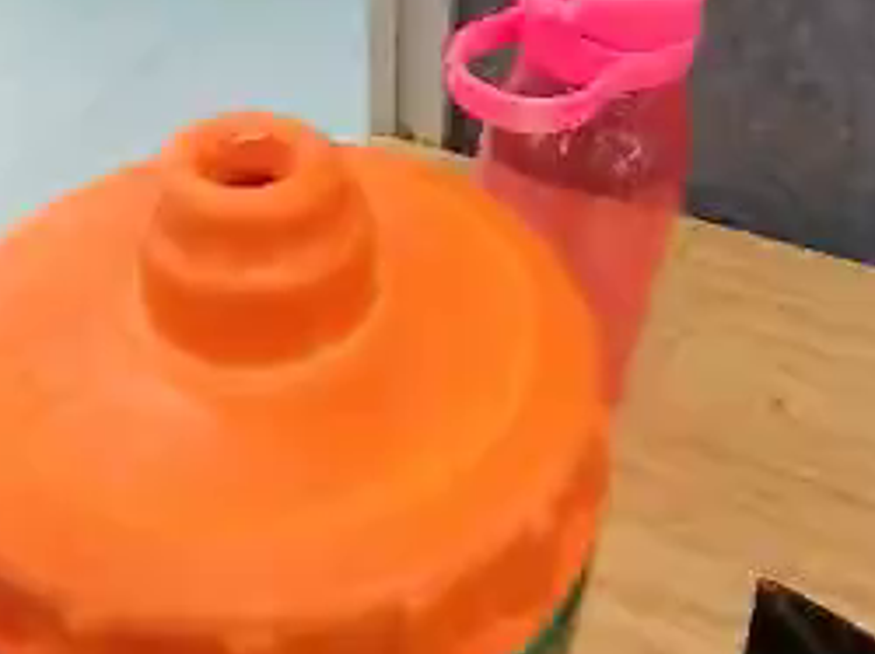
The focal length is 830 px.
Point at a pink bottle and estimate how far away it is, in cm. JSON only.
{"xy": [582, 152], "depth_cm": 23.1}
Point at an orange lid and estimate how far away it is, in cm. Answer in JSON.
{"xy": [257, 407], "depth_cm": 12.4}
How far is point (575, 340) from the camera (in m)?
0.127
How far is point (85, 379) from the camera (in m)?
0.124
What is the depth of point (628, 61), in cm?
21.3
